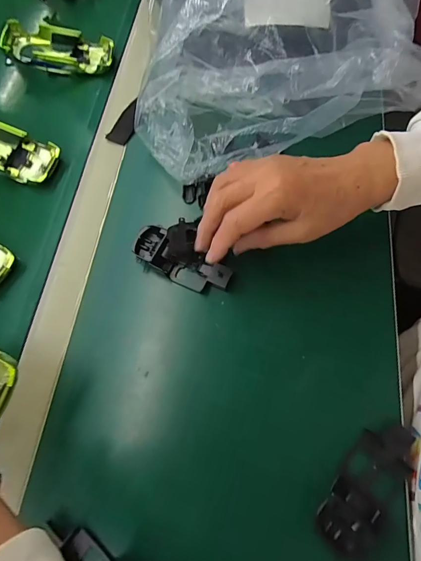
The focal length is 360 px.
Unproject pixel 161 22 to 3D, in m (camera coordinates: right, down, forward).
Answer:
(-0.057, -0.299, 0.391)

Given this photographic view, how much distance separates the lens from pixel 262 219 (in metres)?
0.272

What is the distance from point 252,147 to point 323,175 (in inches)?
5.60

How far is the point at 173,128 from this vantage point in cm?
39.0

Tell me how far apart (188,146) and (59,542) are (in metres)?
0.360

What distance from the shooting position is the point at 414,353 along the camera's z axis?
0.379 m

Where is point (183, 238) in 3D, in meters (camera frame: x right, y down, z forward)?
(-0.025, -0.042, 0.344)

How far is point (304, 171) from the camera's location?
0.267m

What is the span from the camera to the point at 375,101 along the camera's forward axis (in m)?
0.379

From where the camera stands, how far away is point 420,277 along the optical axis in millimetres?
944

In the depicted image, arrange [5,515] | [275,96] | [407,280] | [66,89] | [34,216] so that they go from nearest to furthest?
[5,515], [275,96], [34,216], [66,89], [407,280]

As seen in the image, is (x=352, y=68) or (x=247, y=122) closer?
(x=352, y=68)

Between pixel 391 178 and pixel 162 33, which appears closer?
pixel 391 178

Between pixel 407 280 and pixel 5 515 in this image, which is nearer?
pixel 5 515

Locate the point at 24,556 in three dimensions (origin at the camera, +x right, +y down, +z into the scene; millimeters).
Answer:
(-95, 141, 211)

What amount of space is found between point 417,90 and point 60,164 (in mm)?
405

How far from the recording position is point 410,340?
39.0cm

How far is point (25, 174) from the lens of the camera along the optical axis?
43.1 cm

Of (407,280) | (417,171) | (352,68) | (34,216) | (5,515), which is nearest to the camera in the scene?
(5,515)

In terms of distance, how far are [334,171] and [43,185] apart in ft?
1.076

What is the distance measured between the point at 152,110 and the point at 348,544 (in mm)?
420

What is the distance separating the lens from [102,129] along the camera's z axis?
51.8cm

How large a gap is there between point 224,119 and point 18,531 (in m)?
0.404
